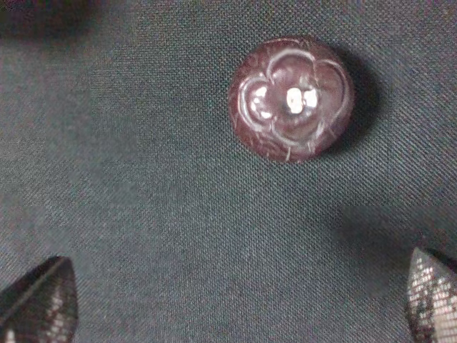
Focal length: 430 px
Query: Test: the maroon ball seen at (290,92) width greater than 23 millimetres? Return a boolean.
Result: True
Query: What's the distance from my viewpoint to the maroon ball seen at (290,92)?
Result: 193 millimetres
